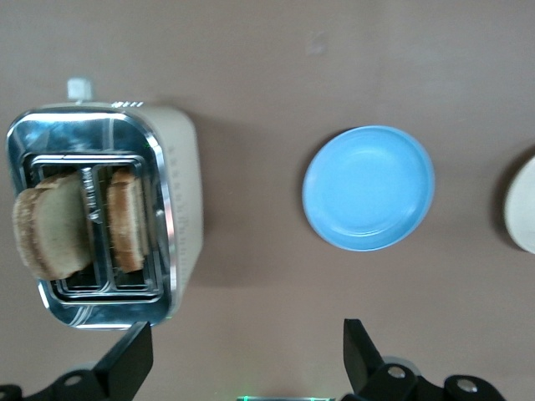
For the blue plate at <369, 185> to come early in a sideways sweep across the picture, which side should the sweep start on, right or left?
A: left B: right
B: right

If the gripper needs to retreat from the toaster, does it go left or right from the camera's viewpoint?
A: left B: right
B: right

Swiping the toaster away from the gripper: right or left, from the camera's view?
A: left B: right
A: left

